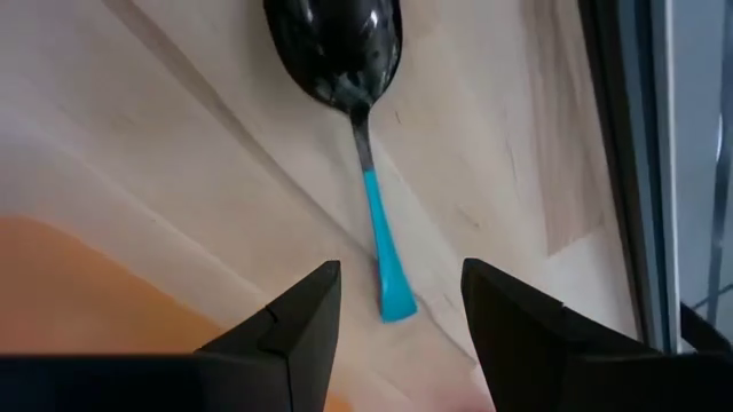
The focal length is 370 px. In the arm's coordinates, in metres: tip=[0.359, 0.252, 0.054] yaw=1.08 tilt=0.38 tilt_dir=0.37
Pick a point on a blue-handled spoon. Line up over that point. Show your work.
Blue-handled spoon: at (364, 127)
Spot straight below the gripper: (348, 170)
Offset right in the image ≈ 0.005 m
Offset up in the image ≈ 0.022 m
Image right, in the arm's axes = (cos(yaw), sin(yaw)) = (cos(1.08), sin(1.08)) = (0.471, 0.882)
Image up, in the arm's axes = (-sin(yaw), cos(yaw)) = (-0.882, 0.471)
Move = offset right × image right + offset up × image up = 0.005 × (0.471, 0.882) + 0.022 × (-0.882, 0.471) = (-0.017, 0.015) m
New position = tip + move = (0.359, 0.252) + (-0.017, 0.015) = (0.342, 0.267) m
Distance to move = √((-0.017)² + 0.015²) = 0.023 m
Lined up before moving (within 0.02 m)? 0.023 ≥ 0.02, so no
